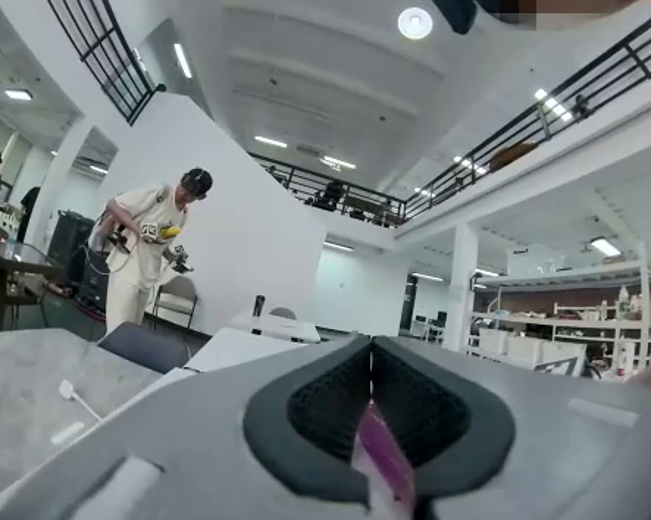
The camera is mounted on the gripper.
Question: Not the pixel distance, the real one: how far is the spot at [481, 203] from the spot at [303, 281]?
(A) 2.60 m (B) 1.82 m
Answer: (A) 2.60 m

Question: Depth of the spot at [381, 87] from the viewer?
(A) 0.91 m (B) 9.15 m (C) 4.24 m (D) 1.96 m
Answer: (C) 4.24 m

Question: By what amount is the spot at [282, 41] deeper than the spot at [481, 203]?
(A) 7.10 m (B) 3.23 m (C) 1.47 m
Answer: (C) 1.47 m

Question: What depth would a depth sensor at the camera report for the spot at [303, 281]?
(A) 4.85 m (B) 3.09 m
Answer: (B) 3.09 m

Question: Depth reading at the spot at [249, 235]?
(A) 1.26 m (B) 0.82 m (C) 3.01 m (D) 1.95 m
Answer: (C) 3.01 m

